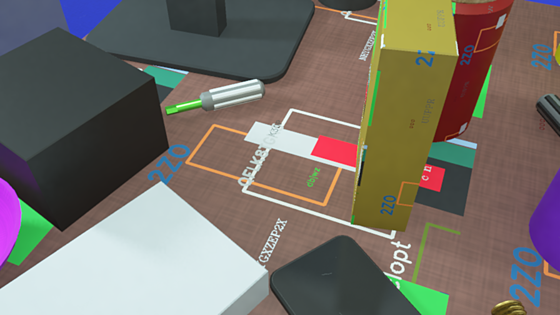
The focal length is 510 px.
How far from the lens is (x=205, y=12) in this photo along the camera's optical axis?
0.52 meters

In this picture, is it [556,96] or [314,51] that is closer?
[556,96]

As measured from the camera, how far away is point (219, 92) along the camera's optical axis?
1.515 ft

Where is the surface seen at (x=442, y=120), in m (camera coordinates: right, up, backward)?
(0.133, 0.030, -0.418)

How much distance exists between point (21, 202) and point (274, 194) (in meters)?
0.20

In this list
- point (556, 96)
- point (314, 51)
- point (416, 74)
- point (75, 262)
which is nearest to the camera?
point (416, 74)

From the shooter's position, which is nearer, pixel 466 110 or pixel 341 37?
pixel 466 110

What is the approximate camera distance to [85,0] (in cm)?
211.1

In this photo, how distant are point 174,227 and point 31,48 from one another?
195mm

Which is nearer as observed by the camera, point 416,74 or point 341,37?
point 416,74

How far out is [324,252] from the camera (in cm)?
35.4

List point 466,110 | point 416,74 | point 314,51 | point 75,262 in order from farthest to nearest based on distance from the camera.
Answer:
point 314,51, point 466,110, point 75,262, point 416,74

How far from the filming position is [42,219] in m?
0.38

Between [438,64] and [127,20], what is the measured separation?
39.7 cm

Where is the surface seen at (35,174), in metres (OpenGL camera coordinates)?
(-0.158, -0.011, -0.331)

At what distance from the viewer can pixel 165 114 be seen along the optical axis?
468mm

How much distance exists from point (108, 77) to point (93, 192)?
86 mm

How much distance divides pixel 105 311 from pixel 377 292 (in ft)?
0.55

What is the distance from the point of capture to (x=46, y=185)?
1.124ft

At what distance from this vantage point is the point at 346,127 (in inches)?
17.96

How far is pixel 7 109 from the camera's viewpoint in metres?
0.35

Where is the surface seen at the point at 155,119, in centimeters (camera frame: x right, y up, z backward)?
(-9.8, 3.0, -40.5)

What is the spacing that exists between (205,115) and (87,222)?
143mm
